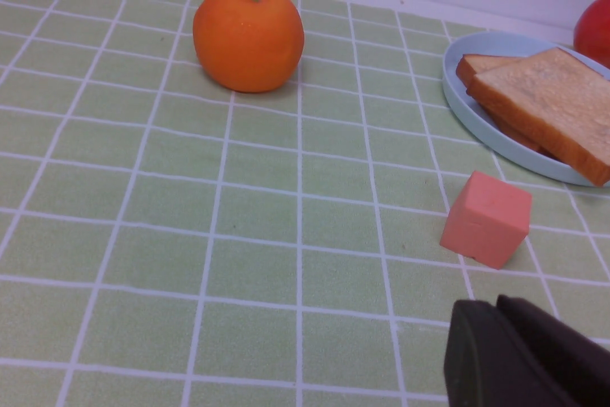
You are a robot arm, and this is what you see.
will need to grip the salmon cube, how wide is it
[A] 2.4in [B] 1.6in
Answer: B
distance camera the salmon cube
[A] 19.9in [B] 11.0in [C] 3.4in [D] 6.1in
Answer: B
